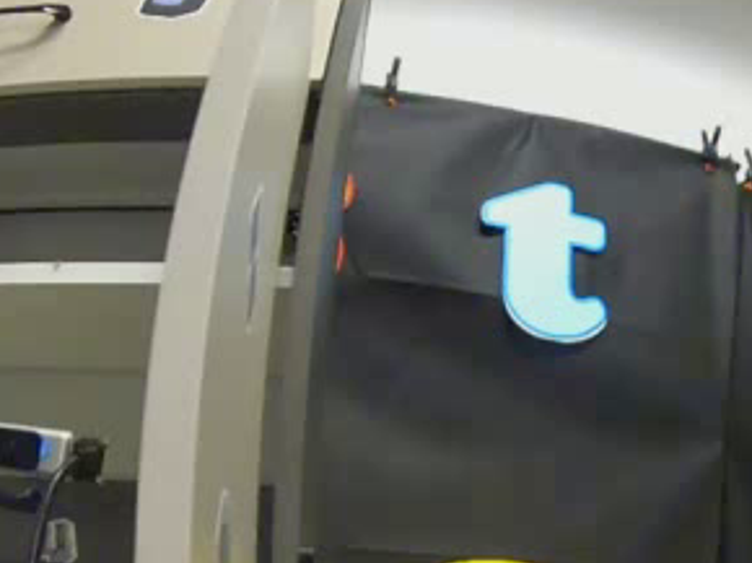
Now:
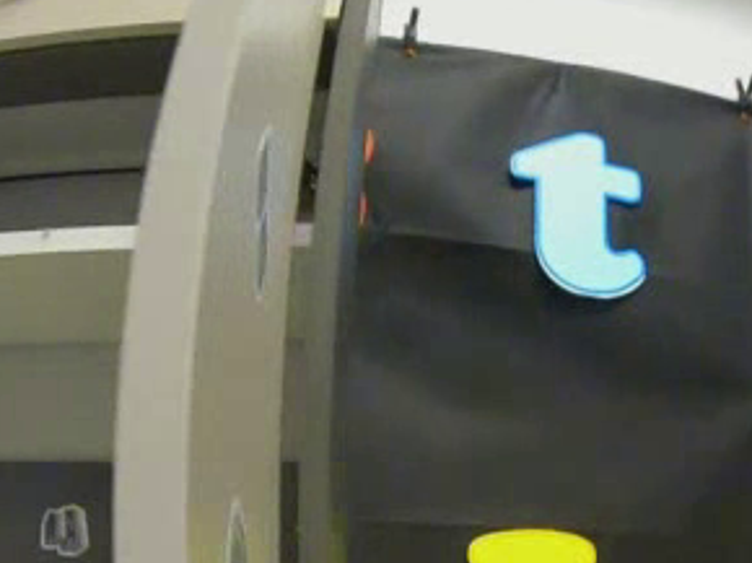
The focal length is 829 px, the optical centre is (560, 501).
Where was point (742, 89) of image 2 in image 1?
[707, 140]
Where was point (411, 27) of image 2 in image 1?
[392, 76]
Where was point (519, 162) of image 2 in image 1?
[490, 210]
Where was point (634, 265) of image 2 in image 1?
[596, 311]
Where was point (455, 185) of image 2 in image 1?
[428, 232]
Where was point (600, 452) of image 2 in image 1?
[560, 488]
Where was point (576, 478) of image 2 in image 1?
[537, 512]
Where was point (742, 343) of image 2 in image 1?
[699, 386]
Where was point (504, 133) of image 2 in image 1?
[476, 182]
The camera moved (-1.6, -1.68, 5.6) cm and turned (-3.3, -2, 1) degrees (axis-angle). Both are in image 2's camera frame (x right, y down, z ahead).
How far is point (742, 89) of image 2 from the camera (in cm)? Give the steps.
Match in image 1: (707, 140)
Lens distortion: too large to triangulate
Depth by eye ≈ 130.4 cm
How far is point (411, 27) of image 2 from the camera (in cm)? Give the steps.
Match in image 1: (392, 76)
Lens distortion: too large to triangulate
Depth by eye ≈ 113.8 cm
